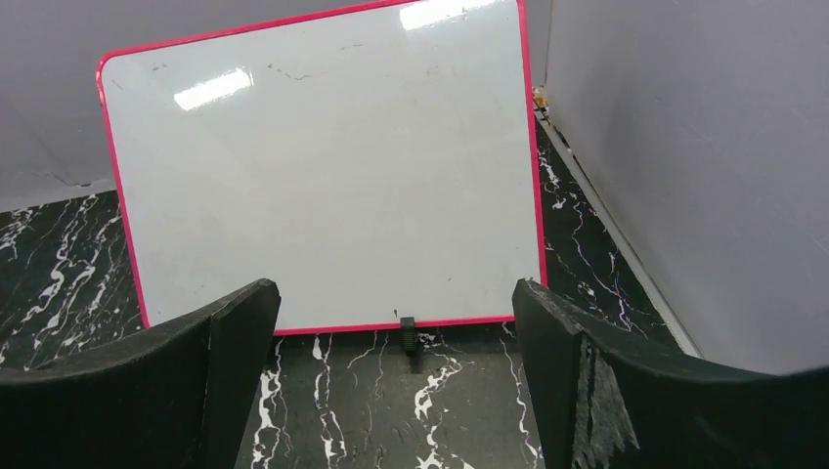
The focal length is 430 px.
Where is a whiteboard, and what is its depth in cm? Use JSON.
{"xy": [324, 137], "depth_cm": 38.9}
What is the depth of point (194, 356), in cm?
9.2
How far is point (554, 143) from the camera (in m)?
0.606
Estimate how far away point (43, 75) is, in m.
0.572
